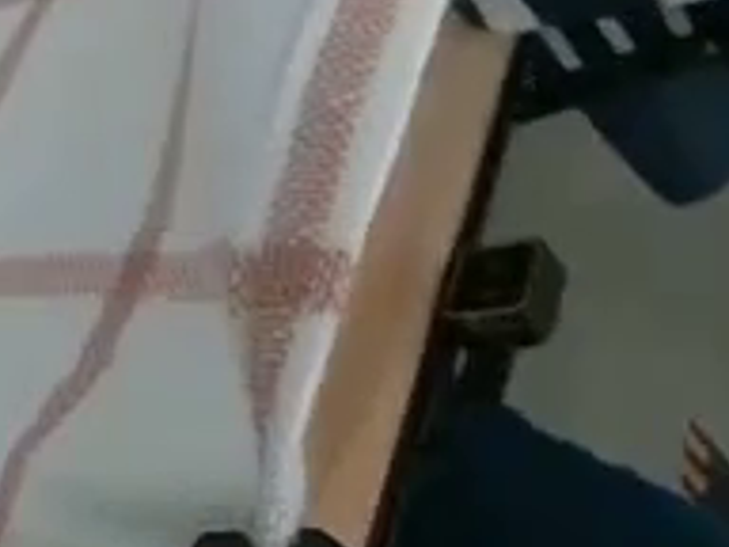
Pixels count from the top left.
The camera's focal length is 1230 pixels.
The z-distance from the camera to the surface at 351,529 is 52.1cm.
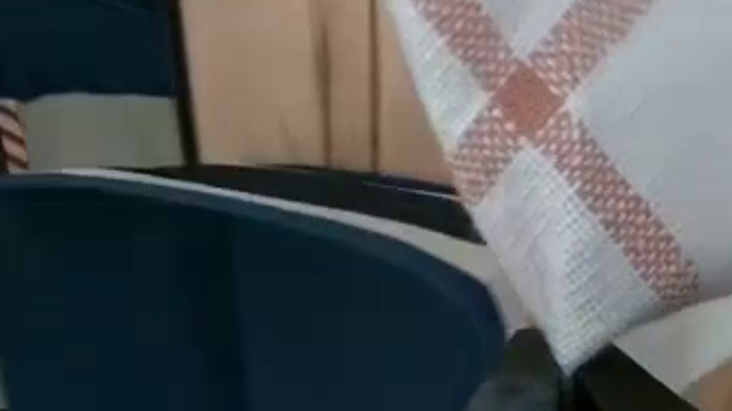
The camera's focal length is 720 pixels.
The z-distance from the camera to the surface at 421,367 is 37.6cm.
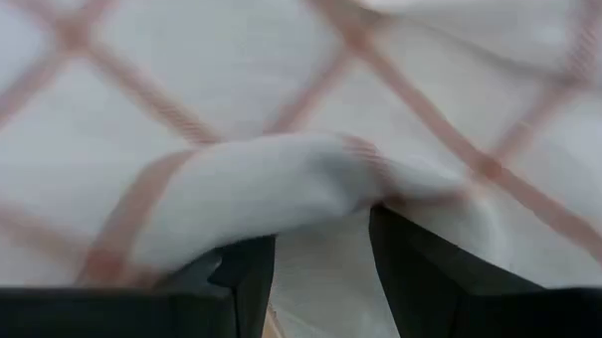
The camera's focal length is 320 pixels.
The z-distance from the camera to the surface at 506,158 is 11.3cm.
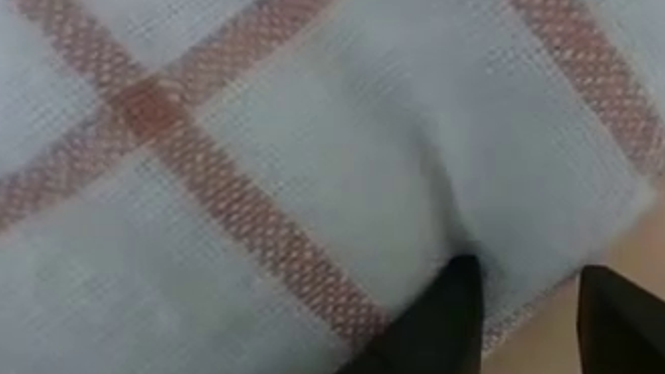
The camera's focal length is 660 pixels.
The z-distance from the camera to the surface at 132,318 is 11.6cm.
